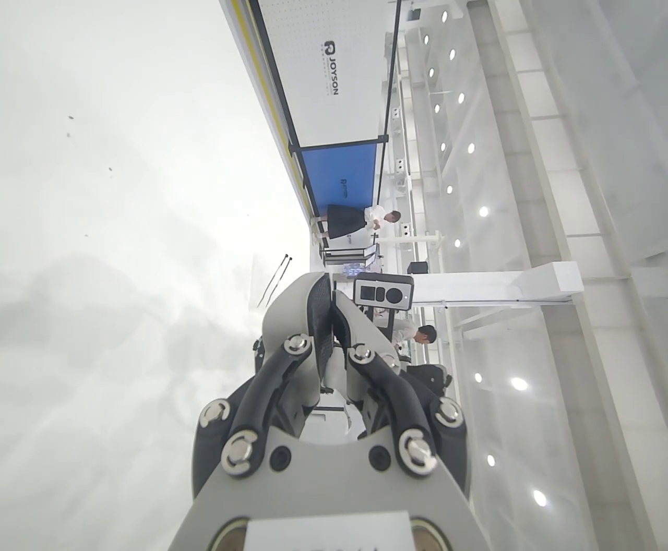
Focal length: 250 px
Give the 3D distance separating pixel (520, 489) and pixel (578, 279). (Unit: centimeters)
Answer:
They're about 253.1 cm apart.
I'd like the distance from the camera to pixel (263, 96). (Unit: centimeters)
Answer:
182.8 cm.
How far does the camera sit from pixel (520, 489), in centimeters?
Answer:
265.0 cm from the camera.
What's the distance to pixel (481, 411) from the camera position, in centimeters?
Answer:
I'd say 344.0 cm.
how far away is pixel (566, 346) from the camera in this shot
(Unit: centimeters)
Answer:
Maybe 228.4 cm.
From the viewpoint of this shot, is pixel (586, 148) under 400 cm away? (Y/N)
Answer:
Y
